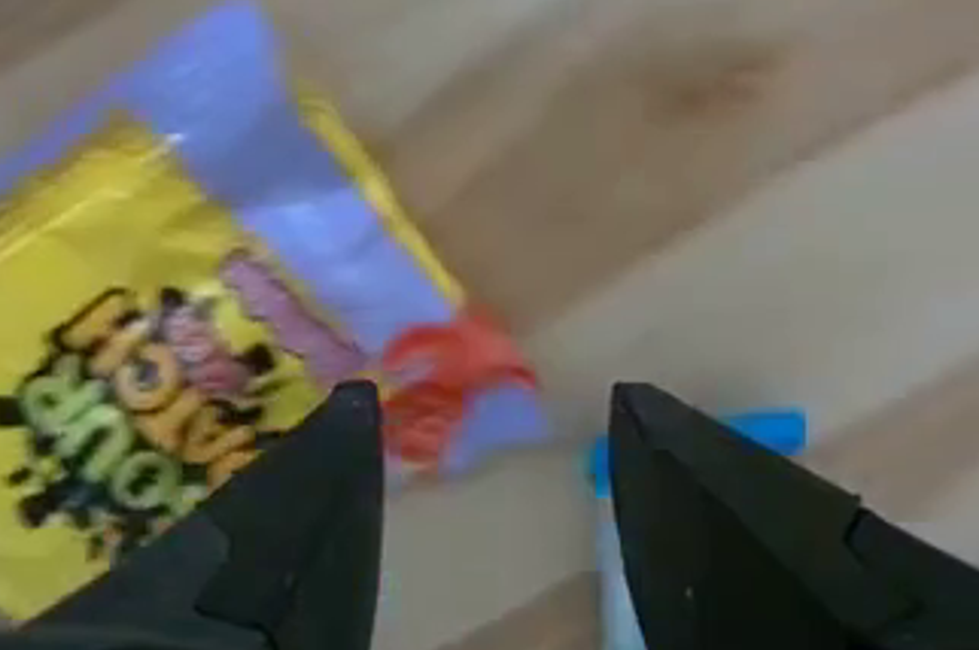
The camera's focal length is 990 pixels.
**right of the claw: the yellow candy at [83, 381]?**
nope

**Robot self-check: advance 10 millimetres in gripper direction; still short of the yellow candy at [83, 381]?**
yep

